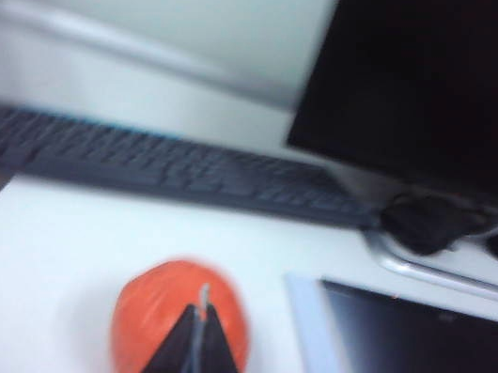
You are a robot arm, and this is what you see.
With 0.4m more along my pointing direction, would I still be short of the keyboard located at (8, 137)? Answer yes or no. no
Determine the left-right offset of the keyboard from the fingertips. 0.210m to the left
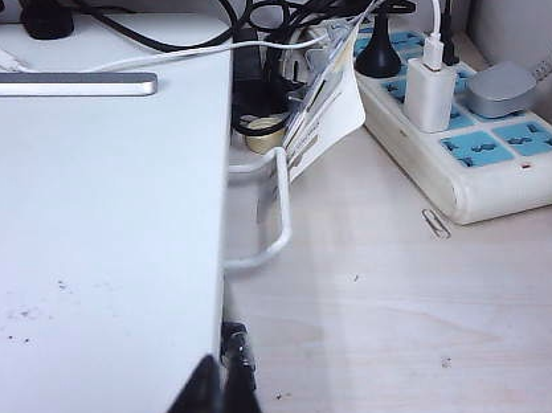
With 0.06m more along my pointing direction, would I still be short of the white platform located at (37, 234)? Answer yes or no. yes
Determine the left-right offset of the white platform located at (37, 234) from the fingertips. 0.103m to the left
